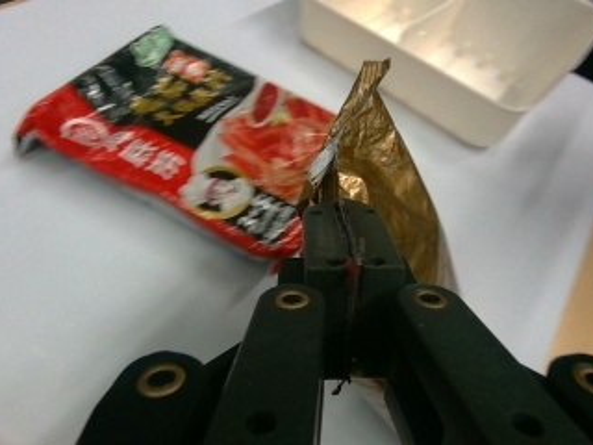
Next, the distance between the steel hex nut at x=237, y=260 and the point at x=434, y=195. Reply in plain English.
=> I can't find the steel hex nut in this picture.
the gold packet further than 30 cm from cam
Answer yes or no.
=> no
